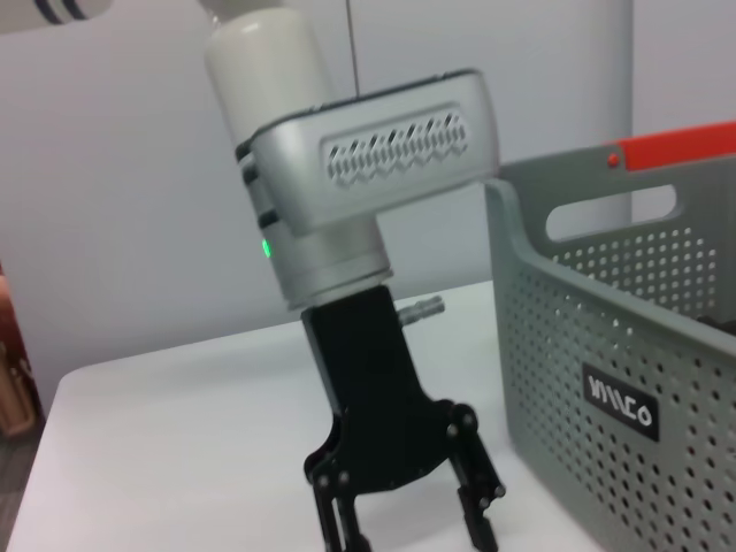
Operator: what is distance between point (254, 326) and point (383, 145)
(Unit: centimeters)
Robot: 53.8 cm.
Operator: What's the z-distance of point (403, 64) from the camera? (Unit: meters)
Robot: 0.776 m.
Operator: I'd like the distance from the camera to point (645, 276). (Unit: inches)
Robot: 21.2 in.
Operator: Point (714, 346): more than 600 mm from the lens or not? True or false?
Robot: False.
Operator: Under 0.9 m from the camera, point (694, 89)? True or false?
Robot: True.
